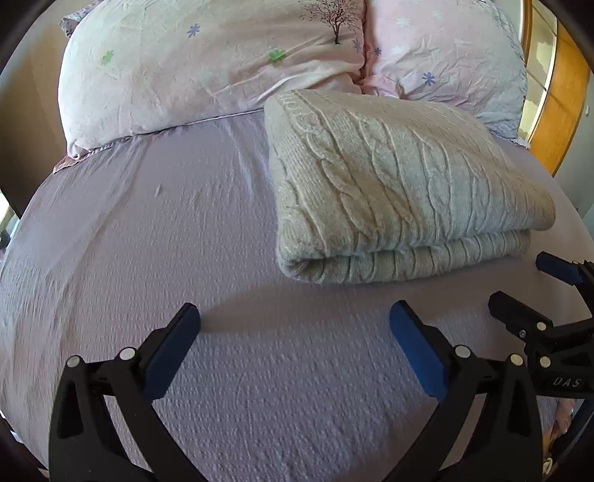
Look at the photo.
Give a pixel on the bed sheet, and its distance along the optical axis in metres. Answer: (148, 241), 0.146 meters
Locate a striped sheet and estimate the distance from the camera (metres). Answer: Not in frame
